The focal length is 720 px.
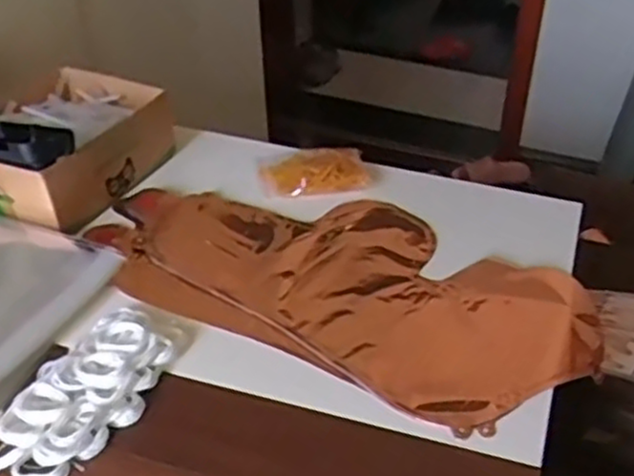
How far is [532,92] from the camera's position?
2338 mm

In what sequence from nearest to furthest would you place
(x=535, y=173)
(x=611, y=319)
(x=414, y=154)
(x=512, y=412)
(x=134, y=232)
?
(x=512, y=412) < (x=134, y=232) < (x=611, y=319) < (x=535, y=173) < (x=414, y=154)

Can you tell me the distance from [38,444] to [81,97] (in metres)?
0.404

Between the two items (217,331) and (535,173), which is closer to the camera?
(217,331)

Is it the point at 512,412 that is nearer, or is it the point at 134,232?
the point at 512,412

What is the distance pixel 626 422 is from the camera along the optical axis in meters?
0.791

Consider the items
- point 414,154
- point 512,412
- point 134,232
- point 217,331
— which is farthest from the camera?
point 414,154

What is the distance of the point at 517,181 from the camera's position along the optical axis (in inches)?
87.89

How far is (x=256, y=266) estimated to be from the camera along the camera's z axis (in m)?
0.634

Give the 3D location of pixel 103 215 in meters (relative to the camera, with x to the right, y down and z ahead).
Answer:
(-0.197, -0.019, 0.708)

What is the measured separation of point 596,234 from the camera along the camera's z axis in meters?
1.680

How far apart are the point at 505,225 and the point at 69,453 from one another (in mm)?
454

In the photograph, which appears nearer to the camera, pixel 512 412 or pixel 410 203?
pixel 512 412

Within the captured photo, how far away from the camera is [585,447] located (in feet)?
2.715

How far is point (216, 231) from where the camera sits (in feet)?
2.189

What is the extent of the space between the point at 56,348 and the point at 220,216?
0.645ft

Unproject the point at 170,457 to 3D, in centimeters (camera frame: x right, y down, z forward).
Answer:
(-9.5, 14.5, 47.6)

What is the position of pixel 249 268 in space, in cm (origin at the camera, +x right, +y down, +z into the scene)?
(-5.6, 2.7, 62.9)

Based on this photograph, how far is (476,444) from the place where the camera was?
47.6 centimetres

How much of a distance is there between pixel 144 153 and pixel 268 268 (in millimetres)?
194

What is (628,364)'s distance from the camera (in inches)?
31.66

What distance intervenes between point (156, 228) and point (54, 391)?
20.6 centimetres

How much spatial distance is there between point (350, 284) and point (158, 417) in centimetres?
19.1
